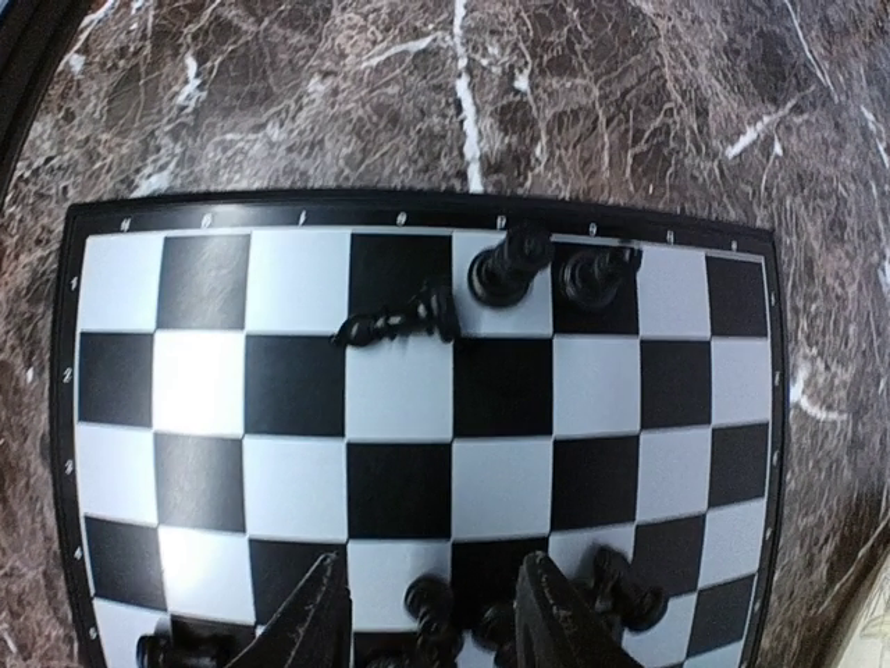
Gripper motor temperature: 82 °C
distance left right from fingers to the board at (x=397, y=487)? Tell me briefly.

Something like 0.4 inches left.

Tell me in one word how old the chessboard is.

Unknown

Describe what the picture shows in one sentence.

A black-and-white chessboard with several black chess pieces, some standing and some lying down, sits on a brown marbled surface with white veins, with dark gripper fingers visible at the bottom.

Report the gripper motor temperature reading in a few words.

82 °C

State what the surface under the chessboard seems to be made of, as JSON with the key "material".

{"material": "marble or marble-look stone"}

